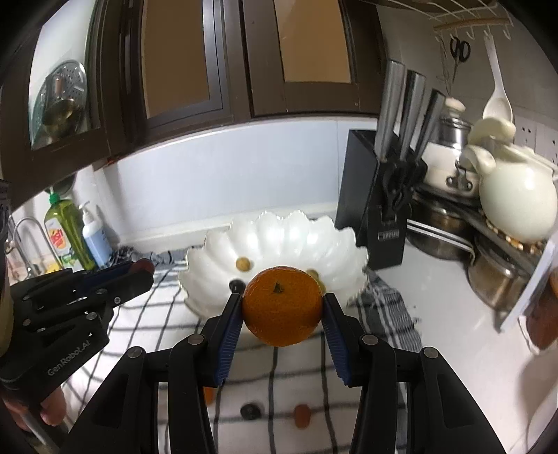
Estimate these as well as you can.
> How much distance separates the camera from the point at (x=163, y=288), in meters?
Somewhere near 0.366 m.
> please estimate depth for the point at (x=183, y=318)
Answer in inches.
Looks like 12.0 in.
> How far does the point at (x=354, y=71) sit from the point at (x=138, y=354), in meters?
About 0.618 m apart.
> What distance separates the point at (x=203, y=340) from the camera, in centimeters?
I'd say 7.1 cm.
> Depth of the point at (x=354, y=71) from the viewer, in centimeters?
Approximately 39.2 cm.
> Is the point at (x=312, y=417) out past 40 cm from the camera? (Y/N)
N
